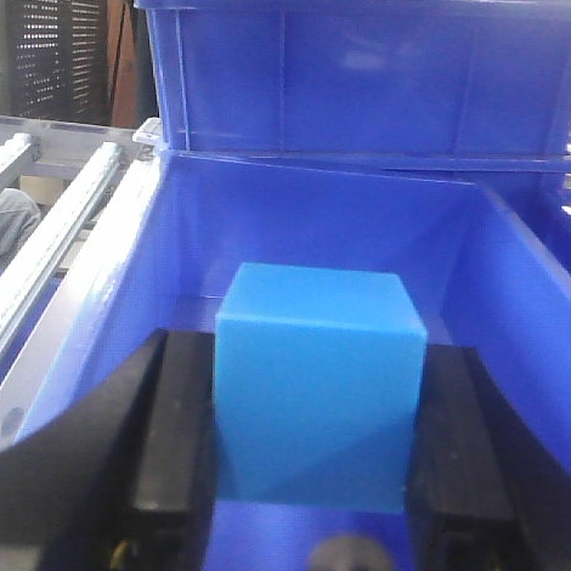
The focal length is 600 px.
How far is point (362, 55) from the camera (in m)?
0.580
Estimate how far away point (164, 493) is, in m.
0.081
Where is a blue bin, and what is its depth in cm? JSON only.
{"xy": [385, 72], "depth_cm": 59.0}
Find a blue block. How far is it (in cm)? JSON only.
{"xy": [321, 346], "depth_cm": 9.8}
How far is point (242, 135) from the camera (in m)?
0.624
